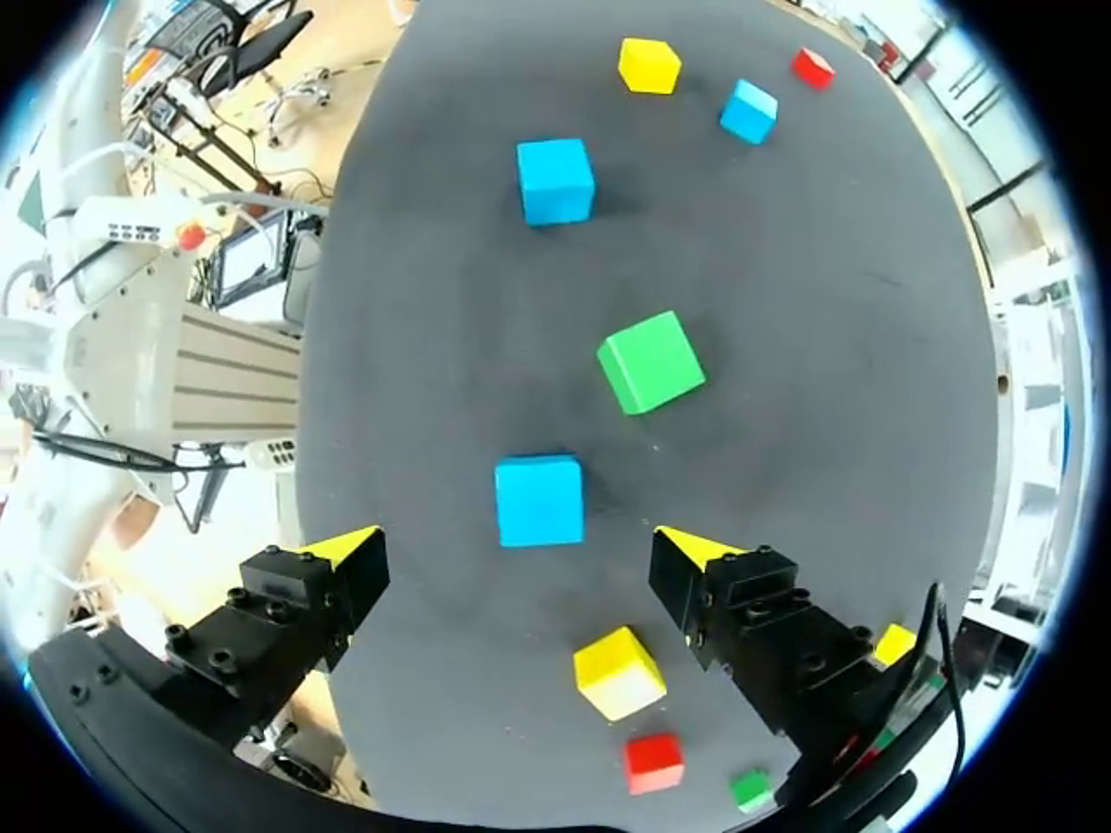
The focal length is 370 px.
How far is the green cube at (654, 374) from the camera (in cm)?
13.1
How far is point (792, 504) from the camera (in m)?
0.148
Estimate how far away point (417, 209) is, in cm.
16.4
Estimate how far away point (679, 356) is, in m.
0.126
